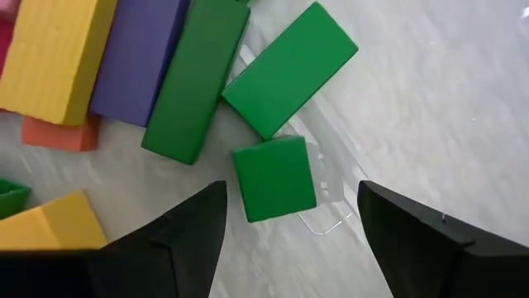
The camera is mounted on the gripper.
What distance separates the purple block at [135, 57] from the short green block at [274, 179]? I need it in cm.
My estimate is 8.4 centimetres.
Determine the physical width of the short green block at [274, 179]. I need it in cm.
I'd estimate 3.3 centimetres.
